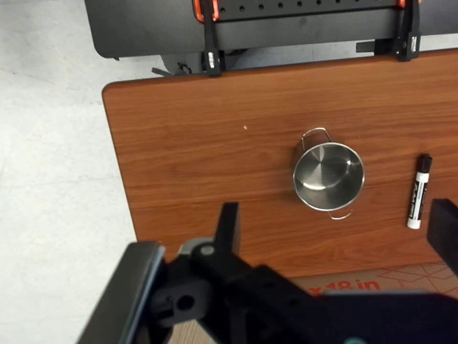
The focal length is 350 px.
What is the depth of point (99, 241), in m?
1.474
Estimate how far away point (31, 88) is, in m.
1.256
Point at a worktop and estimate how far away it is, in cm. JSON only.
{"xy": [199, 147], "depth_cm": 51.7}
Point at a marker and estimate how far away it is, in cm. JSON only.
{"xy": [419, 193], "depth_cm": 55.0}
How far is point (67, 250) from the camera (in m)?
1.480
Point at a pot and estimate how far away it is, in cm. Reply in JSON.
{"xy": [328, 178], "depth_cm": 54.0}
